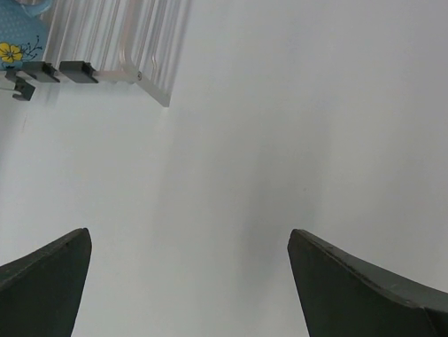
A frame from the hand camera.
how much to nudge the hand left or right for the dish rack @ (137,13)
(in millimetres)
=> 49 to the left
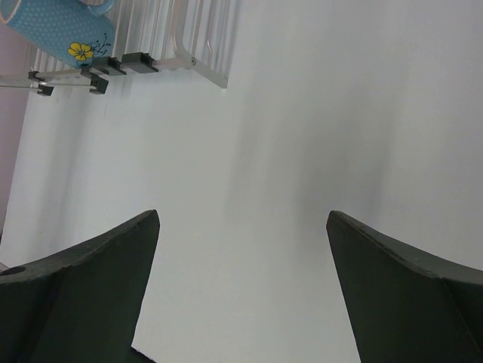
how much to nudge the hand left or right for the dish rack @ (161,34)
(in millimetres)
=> 116 to the left
